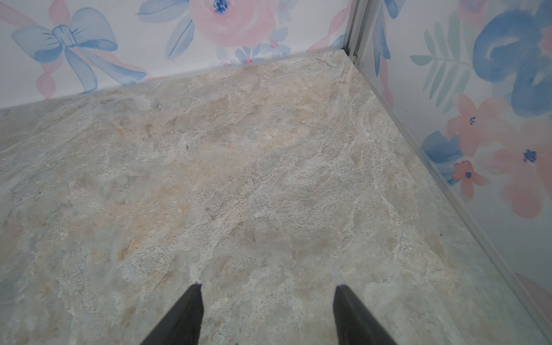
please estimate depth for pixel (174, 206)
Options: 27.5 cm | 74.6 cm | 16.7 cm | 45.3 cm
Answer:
27.5 cm
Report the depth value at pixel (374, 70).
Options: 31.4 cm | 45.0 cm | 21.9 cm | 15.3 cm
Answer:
45.0 cm
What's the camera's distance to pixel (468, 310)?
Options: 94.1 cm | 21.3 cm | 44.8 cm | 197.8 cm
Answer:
21.3 cm
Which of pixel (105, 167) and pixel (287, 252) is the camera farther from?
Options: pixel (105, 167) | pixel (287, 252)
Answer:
pixel (105, 167)
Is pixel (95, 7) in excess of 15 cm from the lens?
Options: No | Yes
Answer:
Yes
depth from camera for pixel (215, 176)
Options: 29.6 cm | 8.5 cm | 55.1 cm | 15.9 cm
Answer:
29.6 cm
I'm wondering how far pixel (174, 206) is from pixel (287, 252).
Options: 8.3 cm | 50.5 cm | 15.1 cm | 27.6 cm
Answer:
15.1 cm
